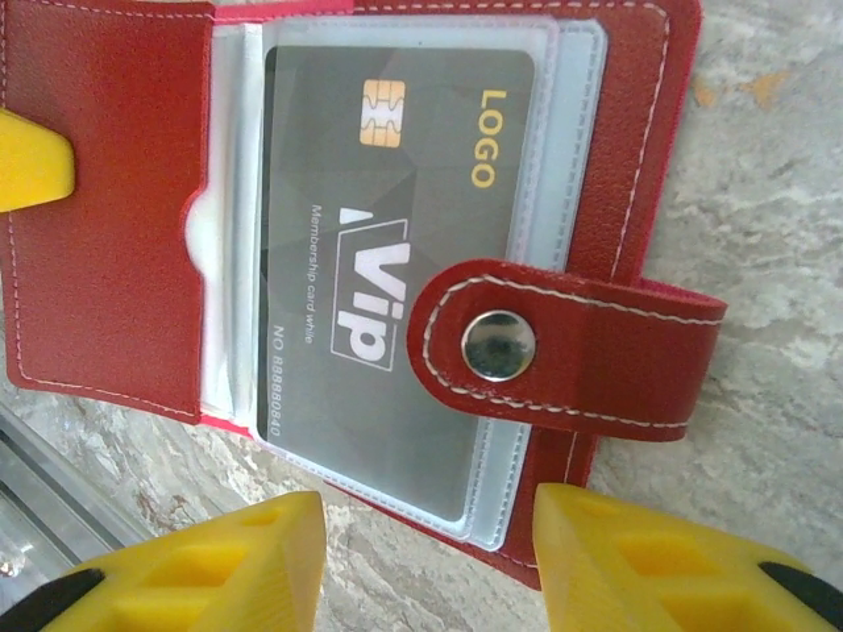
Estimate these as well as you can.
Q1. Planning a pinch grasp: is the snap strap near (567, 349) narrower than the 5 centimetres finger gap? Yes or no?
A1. Yes.

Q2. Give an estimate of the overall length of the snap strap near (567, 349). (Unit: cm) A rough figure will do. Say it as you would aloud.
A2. Four centimetres.

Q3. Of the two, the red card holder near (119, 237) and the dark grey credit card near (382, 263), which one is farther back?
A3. The red card holder.

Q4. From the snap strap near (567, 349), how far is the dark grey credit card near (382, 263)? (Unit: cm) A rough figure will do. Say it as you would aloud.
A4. Four centimetres.

